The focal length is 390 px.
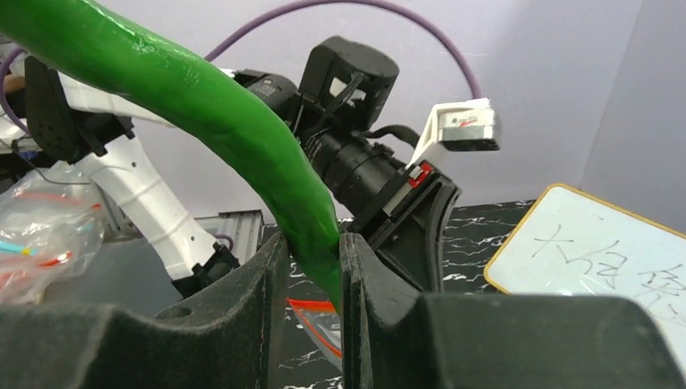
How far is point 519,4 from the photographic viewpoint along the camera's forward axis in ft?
2.215

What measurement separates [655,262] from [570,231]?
0.363ft

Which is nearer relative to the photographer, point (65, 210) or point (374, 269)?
point (374, 269)

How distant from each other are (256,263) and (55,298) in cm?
76.3

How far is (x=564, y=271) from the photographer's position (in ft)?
1.934

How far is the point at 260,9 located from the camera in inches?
25.29

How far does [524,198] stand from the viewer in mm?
892

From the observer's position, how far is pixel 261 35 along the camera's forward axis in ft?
2.185

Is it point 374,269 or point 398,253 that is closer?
point 374,269

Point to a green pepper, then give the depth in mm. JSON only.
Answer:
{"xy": [215, 125], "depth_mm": 90}

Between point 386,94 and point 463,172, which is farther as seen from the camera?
point 463,172

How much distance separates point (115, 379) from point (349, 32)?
70.5cm

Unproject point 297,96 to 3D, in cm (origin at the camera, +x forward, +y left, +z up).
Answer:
(33.3, 3.9, 8.4)

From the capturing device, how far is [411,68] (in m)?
0.717

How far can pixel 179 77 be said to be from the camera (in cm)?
8.1

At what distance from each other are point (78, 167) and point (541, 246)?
2.173 feet

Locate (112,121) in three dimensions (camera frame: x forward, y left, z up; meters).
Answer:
(0.452, 0.273, 0.087)

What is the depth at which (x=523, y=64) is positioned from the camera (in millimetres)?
731
